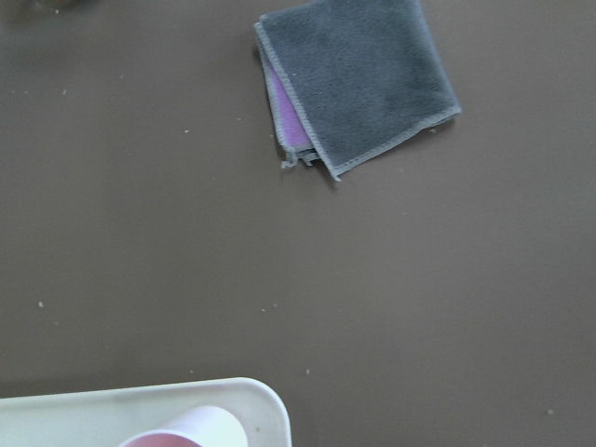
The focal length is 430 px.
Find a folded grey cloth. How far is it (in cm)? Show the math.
Location: (359, 79)
Edges: (269, 107), (439, 58)
Size in pixels = √((439 − 269)² + (107 − 58)²) = 177 px
True size ≈ 12.9 cm
Depth = focal length × true size / size in pixels = 430 × 12.9 / 177 = 31.3 cm
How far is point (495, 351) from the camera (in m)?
0.296
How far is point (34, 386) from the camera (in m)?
0.321
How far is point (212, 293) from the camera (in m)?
0.318
